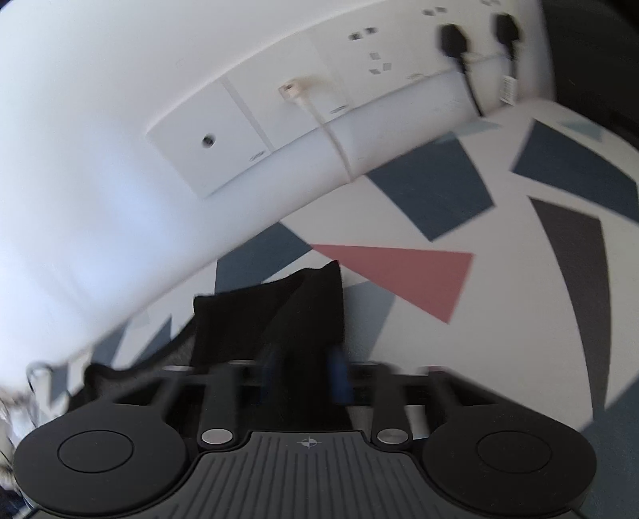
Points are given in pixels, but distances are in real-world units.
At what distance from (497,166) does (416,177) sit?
7.9cm

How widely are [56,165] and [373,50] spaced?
0.301 m

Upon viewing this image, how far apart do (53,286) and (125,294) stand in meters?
0.099

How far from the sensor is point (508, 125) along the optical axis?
234 mm

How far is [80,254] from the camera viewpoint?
255 mm

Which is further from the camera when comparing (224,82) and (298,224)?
(298,224)

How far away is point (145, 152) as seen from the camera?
0.216m

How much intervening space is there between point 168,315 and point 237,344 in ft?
0.462

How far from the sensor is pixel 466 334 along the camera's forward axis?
15.3cm

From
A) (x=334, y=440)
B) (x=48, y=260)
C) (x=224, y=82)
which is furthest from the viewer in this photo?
(x=48, y=260)

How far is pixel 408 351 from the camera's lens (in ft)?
0.541

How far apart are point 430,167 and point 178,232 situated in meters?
0.249

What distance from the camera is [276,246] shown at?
277 mm

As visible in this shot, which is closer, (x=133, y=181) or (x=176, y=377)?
(x=176, y=377)

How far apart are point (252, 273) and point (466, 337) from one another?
187 mm

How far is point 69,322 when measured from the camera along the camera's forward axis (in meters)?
0.305

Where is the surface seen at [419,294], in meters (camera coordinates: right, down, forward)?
(0.076, 0.009, 0.184)

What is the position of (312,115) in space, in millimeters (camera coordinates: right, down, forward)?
(8, -142, 232)

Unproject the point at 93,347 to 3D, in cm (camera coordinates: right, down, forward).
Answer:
(-29.3, 9.5, 34.1)

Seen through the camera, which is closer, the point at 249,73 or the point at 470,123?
the point at 249,73

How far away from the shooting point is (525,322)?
13.7 cm

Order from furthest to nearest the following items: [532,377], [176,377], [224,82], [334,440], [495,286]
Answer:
[224,82] → [495,286] → [532,377] → [176,377] → [334,440]

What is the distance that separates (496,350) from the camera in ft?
0.453
